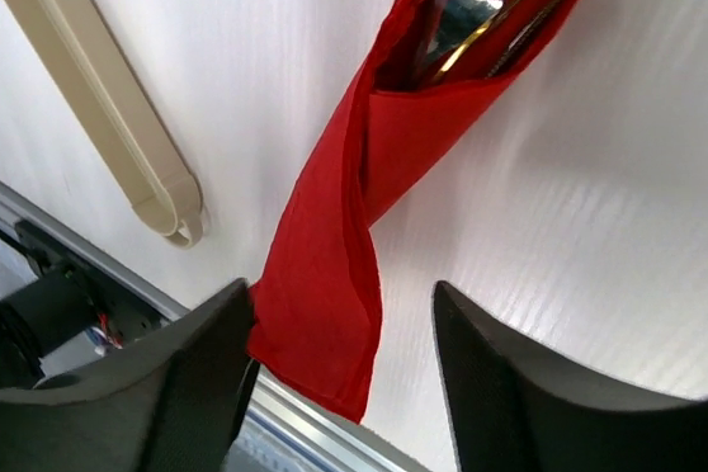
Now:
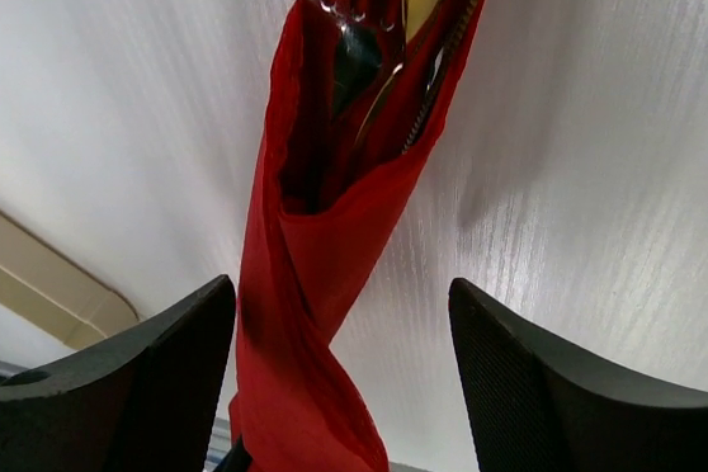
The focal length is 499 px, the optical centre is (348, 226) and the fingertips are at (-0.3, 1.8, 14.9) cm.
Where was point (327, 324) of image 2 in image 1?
[374, 204]
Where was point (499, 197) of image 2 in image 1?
[553, 175]
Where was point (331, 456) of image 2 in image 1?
[337, 311]
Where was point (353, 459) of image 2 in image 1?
[356, 311]
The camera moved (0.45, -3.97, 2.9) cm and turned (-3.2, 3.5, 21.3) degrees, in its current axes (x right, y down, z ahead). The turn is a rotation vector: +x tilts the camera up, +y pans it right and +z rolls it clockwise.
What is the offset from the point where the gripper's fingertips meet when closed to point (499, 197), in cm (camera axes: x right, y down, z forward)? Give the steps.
Match in image 1: (553, 175)
Lens distortion: small
Without the rotation = (553, 175) rotated by (3.2, -3.5, -21.3) degrees = (484, 84)
Disparity in y = 84 - 197 = -113 px
Pixels from centre = 84 - 226 = -142 px
Depth = (focal length * move down - pixels from centre * move ahead) / disparity = (499 * (-3.97) - (-142) * 2.9) / (-113) = (-1981.03 - (-411.8)) / (-113) = -1569.23 / (-113) = 13.9 cm
Right of the camera = (x - centre x) * depth / focal length = (499 - 348) * 13.9 / 499 = 4.2 cm
Down from the camera = (y - centre y) * depth / focal length = (197 - 226) * 13.9 / 499 = -0.8 cm
From the fingertips = (right, down, depth) - fingertips = (4.2, -0.8, 13.9) - (-0.3, 1.8, 14.9) = (4.5, -2.6, -1.0) cm
Between the fingers? no
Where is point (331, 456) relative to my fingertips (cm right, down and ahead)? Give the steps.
Match in image 1: (337, 311)
Lens distortion: small
Without the rotation = (337, 311) rotated by (3.2, -3.5, -21.3) degrees = (334, 287)
Disparity in y = 287 - 456 = -169 px
Pixels from centre = 287 - 226 = 61 px
Depth = (focal length * move down - pixels from centre * move ahead) / disparity = (499 * (-3.97) - 61 * 2.9) / (-169) = (-1981.03 - 176.9) / (-169) = -2157.93 / (-169) = 12.8 cm
Right of the camera = (x - centre x) * depth / focal length = (331 - 348) * 12.8 / 499 = -0.4 cm
Down from the camera = (y - centre y) * depth / focal length = (456 - 226) * 12.8 / 499 = 5.9 cm
From the fingertips = (right, down, depth) - fingertips = (-0.4, 5.9, 12.8) - (-0.3, 1.8, 14.9) = (-0.1, 4.1, -2.1) cm
Between the fingers? maybe
